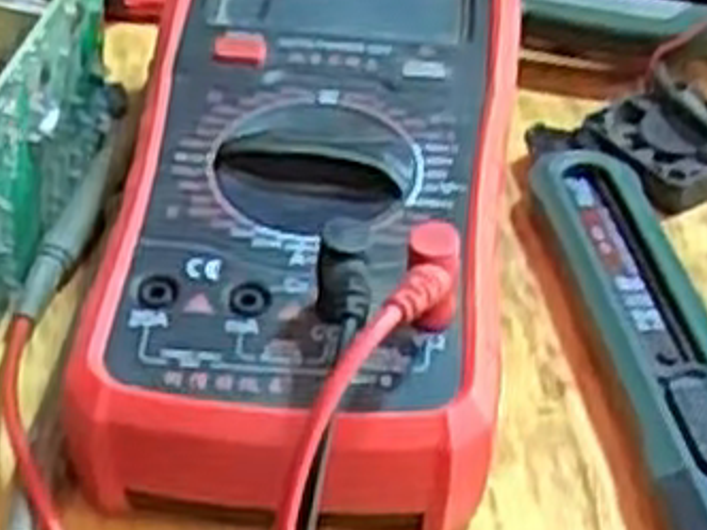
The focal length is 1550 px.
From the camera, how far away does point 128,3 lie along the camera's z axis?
0.480 m

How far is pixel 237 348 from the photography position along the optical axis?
12.45 inches

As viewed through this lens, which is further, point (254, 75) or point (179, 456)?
point (254, 75)

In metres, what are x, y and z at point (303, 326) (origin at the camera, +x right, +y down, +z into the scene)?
(-0.010, 0.013, 0.319)

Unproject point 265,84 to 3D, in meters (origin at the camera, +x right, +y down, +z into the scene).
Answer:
(-0.021, -0.043, 0.371)

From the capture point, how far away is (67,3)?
0.375 metres

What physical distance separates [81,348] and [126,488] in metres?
0.030

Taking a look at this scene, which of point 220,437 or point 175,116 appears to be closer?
point 220,437

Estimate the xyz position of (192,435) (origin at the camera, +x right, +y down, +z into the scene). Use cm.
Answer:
(-3.1, 3.3, 30.2)

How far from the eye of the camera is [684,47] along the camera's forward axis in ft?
1.458

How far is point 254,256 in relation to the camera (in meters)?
0.335

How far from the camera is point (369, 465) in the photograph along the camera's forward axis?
305 millimetres

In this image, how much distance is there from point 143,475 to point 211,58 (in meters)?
0.114

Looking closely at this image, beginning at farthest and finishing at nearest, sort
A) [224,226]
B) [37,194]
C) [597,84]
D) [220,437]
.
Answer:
[597,84] → [37,194] → [224,226] → [220,437]

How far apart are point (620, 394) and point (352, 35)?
112 millimetres

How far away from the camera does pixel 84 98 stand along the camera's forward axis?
0.402m

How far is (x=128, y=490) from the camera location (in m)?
0.319

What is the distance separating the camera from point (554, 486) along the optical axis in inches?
13.37

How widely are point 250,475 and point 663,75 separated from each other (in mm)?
201

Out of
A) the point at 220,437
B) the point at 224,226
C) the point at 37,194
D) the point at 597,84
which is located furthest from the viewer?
the point at 597,84

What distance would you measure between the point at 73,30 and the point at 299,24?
0.182ft

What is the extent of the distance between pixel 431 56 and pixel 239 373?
110 mm

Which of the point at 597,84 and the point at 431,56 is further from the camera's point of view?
the point at 597,84
